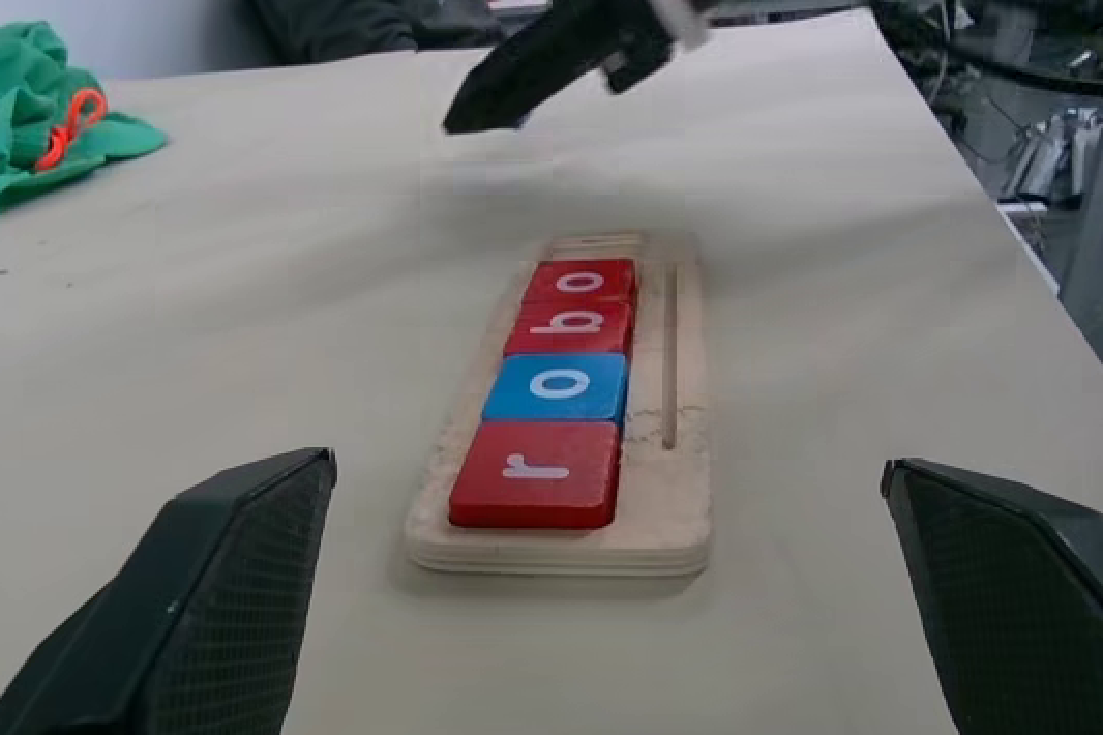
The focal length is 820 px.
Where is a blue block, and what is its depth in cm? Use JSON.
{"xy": [541, 386], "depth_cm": 20.2}
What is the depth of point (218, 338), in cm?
26.7
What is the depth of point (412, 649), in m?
0.15
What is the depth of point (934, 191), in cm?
32.0
